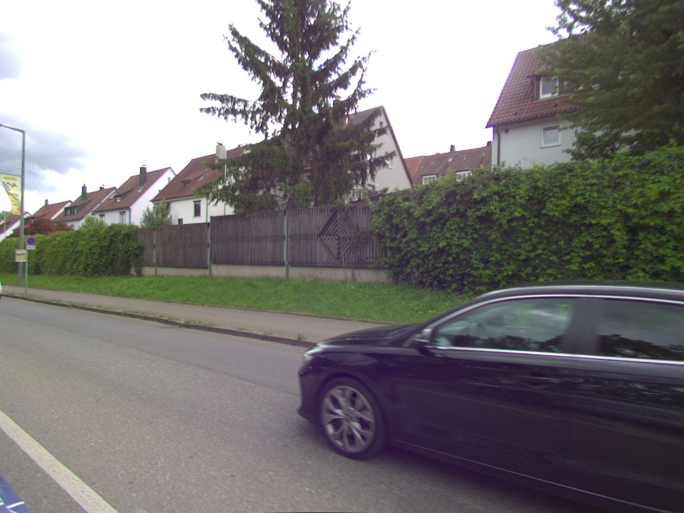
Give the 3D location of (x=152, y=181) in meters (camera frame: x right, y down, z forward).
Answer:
(-22.95, -8.80, 50.51)

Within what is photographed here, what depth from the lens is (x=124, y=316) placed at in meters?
13.1

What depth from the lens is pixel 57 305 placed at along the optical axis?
17168 mm

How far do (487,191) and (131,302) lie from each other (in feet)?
48.5

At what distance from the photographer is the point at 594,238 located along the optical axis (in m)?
9.14

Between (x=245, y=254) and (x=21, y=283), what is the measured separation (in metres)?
22.9

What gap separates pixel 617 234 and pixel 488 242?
253 cm

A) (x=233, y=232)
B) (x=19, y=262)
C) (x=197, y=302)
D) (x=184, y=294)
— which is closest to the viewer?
(x=197, y=302)

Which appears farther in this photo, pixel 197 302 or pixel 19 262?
pixel 19 262

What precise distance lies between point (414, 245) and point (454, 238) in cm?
124

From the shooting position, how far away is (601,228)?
902cm

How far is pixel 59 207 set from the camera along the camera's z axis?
7270 cm

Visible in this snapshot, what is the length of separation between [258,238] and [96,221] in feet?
132

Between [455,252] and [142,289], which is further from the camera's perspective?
[142,289]

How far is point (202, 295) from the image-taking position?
52.6 feet

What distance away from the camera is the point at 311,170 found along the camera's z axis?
18.7 m

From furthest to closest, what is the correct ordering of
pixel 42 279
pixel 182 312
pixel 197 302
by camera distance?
pixel 42 279, pixel 197 302, pixel 182 312

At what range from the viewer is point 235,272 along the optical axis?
1782 centimetres

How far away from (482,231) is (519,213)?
3.35ft

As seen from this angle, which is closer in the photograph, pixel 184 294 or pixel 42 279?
pixel 184 294

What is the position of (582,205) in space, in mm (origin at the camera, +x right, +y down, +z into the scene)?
(4980, -1036, 9150)

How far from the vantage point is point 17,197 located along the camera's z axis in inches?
1169

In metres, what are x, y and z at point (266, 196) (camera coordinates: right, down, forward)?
(-3.26, -2.47, 18.06)
